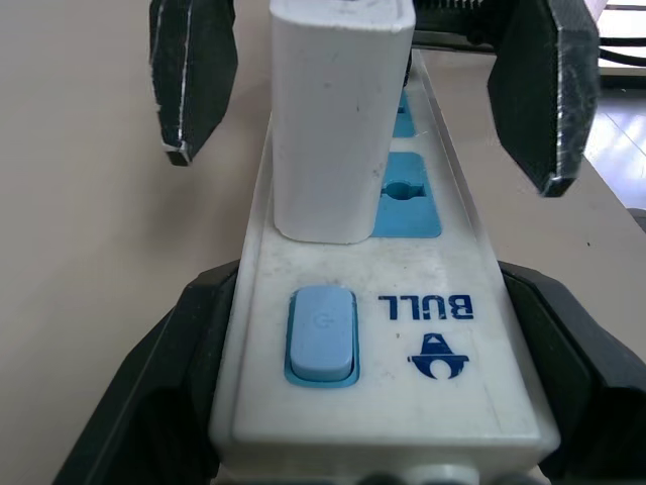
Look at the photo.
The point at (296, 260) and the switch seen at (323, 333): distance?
0.02 metres
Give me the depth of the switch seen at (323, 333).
0.07 metres
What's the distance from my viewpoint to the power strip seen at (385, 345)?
0.07 metres
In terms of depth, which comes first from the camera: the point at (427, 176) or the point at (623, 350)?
the point at (623, 350)
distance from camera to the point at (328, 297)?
0.08 metres
